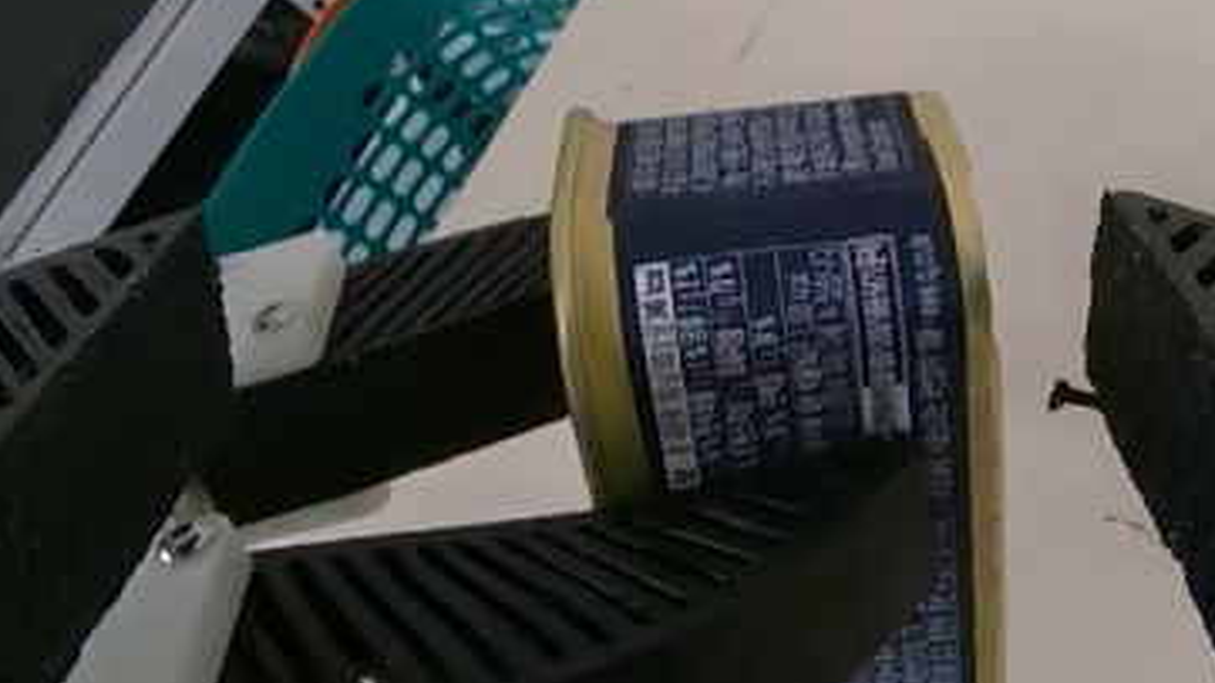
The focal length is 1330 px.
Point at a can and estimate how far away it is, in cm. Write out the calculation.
Position in the image: (765, 267)
Edge pixels: (581, 446), (997, 408)
Size in pixels = √((997 - 581)² + (446 - 408)²) = 418 px
Physical size ≈ 5.0 cm
Distance from the camera = focal length × physical size / size in pixels = 1330 × 5.0 / 418 = 15.9 cm
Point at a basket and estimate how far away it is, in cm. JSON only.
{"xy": [415, 65], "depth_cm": 91.1}
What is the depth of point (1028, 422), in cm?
38.3
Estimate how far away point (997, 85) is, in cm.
45.8
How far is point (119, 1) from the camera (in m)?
1.223
